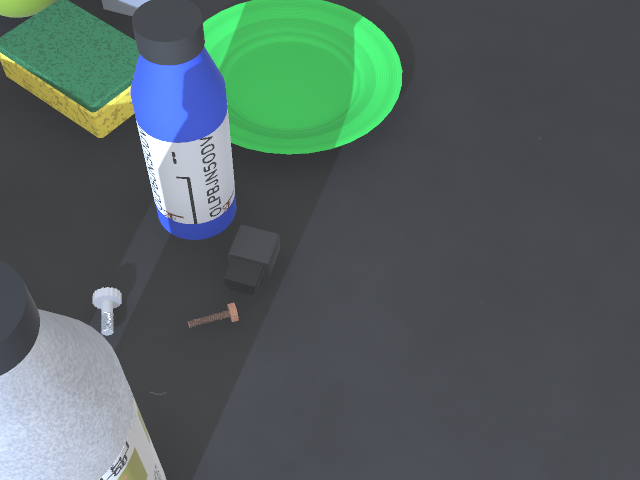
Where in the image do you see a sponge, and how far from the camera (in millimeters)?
(74,65), 466 millimeters

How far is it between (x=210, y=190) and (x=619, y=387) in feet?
0.753

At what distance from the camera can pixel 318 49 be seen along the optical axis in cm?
51.8

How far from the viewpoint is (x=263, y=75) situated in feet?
1.647

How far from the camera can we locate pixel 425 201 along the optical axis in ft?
1.482

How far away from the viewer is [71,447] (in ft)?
0.736

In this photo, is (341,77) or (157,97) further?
(341,77)

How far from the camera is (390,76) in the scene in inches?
19.27

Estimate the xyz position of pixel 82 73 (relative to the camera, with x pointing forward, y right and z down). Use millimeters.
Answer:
(462, -142, -99)

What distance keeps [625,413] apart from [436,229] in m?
0.138

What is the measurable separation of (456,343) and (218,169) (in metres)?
0.151

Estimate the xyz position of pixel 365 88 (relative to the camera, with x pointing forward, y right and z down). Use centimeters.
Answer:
(49.1, 2.9, -9.6)

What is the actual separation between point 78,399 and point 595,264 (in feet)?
1.003

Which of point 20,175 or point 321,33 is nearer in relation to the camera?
point 20,175

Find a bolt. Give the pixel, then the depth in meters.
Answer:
(106, 306), 0.393 meters

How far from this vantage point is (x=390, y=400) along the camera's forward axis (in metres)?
0.380

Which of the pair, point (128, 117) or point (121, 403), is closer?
point (121, 403)

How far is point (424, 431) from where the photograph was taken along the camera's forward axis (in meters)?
0.371

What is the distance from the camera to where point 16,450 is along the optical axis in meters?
0.216
